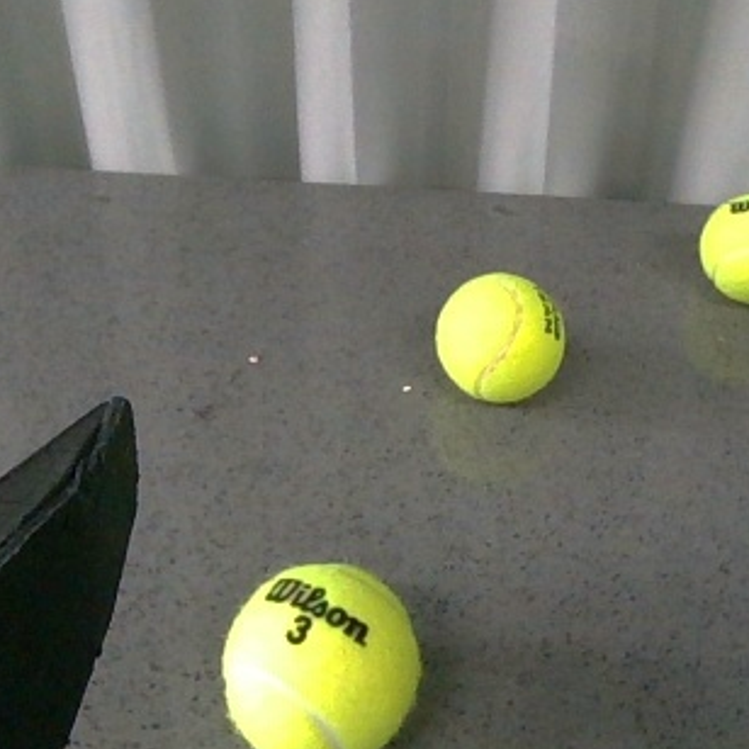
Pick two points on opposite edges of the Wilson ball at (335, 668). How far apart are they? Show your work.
True size: about 6.9 cm
Opposite edges: (222, 668), (421, 668)
Apparent size = 421 - 222 = 199 px
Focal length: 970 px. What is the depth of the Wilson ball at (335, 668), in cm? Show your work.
Distance = focal length * true size / apparent size = 970 * 6.9 / 199 = 33.6 cm
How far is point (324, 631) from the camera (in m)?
0.32
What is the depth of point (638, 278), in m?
0.63
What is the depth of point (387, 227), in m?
0.67
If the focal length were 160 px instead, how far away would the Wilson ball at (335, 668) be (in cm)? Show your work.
Distance = focal length * true size / apparent size = 160 * 6.9 / 199 = 5.5 cm
